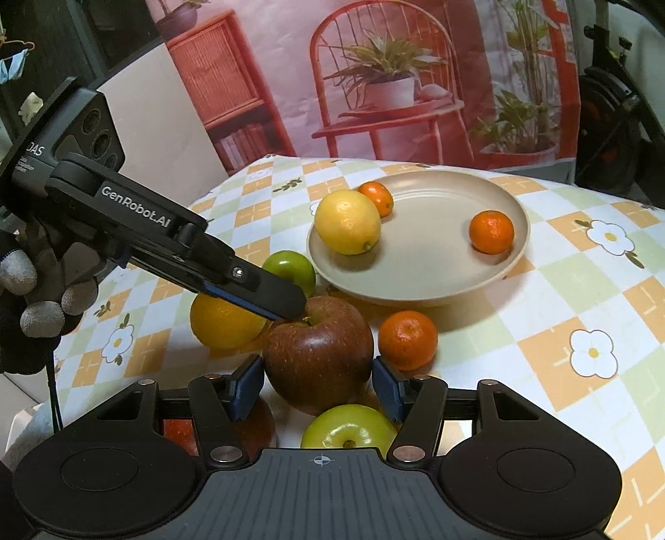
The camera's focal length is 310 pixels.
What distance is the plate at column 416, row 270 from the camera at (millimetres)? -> 238 millimetres.
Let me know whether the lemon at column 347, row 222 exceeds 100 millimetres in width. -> No.
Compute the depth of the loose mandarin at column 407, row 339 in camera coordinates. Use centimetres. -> 17.2 centimetres.
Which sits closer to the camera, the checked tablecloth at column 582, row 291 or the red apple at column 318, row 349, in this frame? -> The red apple.
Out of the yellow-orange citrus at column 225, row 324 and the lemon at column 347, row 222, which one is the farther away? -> The lemon.
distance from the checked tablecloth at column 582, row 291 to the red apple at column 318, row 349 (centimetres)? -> 20.2 centimetres.
